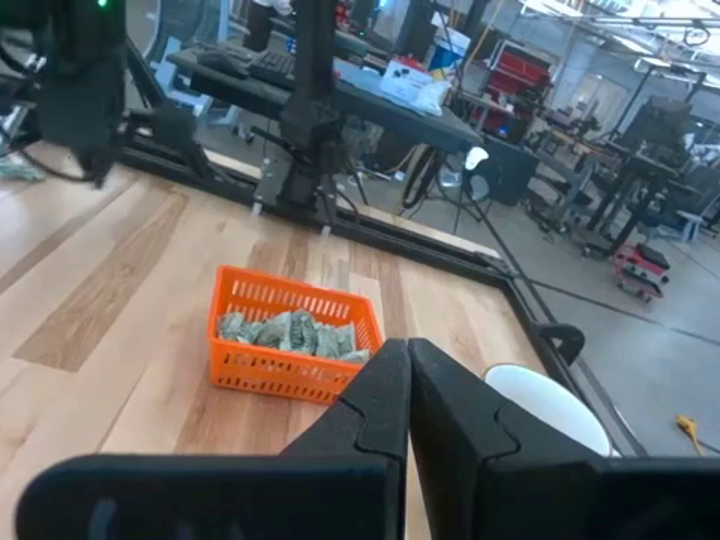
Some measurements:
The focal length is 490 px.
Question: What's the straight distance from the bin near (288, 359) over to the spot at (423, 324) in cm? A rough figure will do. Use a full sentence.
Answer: The distance of the bin near (288, 359) from the spot at (423, 324) is about 26 centimetres.

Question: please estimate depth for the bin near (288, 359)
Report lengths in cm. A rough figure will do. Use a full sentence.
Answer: The camera sees the bin near (288, 359) at a depth of 39 centimetres.

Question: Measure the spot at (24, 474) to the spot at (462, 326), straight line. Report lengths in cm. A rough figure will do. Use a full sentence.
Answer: A straight line from the spot at (24, 474) to the spot at (462, 326) would be 49 centimetres long.

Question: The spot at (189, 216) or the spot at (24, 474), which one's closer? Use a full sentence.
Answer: Out of the spot at (24, 474) and the spot at (189, 216), closest to the camera is the spot at (24, 474).

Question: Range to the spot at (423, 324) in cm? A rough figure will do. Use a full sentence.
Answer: The z-distance from the camera to the spot at (423, 324) is 61 centimetres.

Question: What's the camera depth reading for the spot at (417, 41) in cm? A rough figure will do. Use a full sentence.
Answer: The spot at (417, 41) appears at a camera distance of 145 centimetres.

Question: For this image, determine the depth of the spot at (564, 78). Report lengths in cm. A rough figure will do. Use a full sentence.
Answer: The spot at (564, 78) is at a depth of 419 centimetres.

